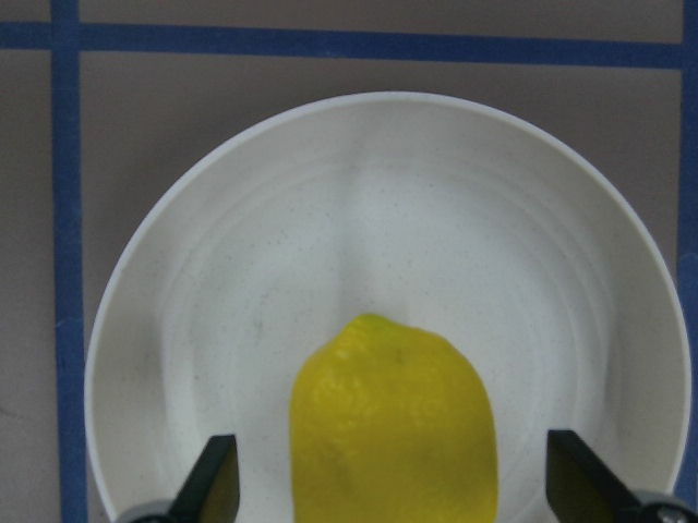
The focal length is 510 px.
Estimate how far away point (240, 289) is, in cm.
18.3
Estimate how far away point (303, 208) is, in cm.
18.2
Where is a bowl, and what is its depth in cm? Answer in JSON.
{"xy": [428, 211], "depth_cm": 18.6}
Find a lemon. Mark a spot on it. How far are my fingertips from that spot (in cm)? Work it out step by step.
Where the fingertips would meet: pixel (388, 443), depth: about 16.0 cm
Lemon: pixel (394, 446), depth: about 12.7 cm
Forward = object depth - fingertip depth = 12.7 - 16.0 = -3.3 cm
Right of the fingertips: about -0.1 cm
Down from the fingertips: about -1.2 cm
Total distance = sqrt(forward^2 + right^2 + down^2) = sqrt((-3.3)^2 + (-0.1)^2 + (-1.2)^2) = 3.5 cm
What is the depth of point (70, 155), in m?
0.182
